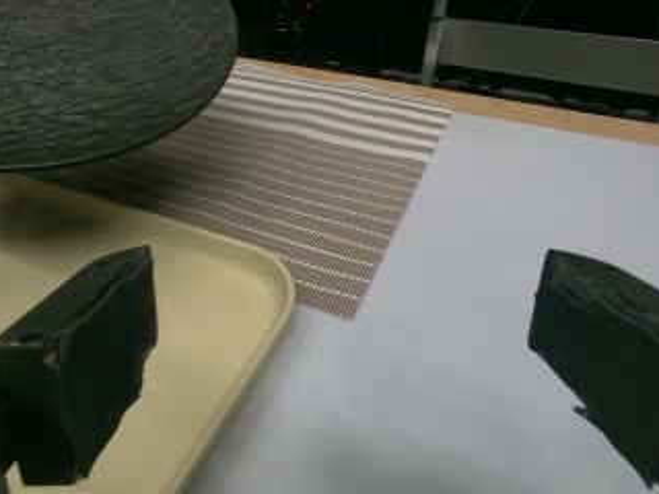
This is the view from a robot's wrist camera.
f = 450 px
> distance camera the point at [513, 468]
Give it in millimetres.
156 mm
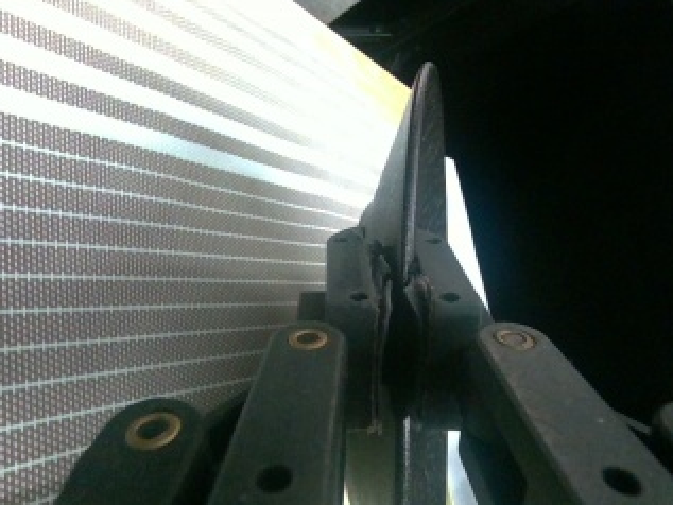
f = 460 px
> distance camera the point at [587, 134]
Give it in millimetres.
1122 mm
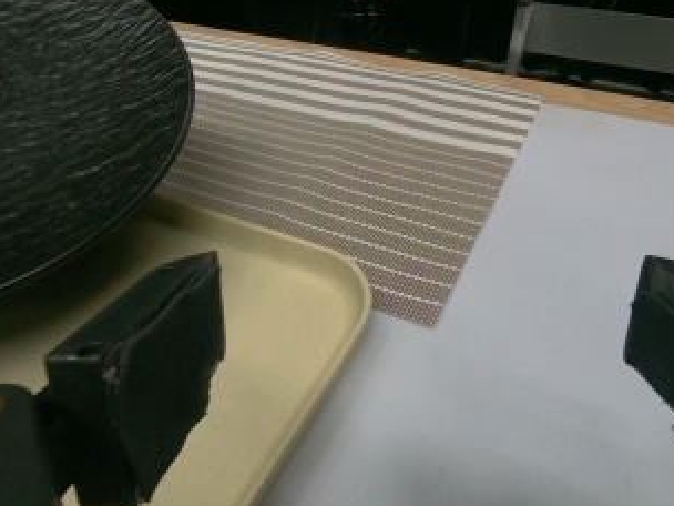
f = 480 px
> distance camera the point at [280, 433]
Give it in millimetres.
163 mm
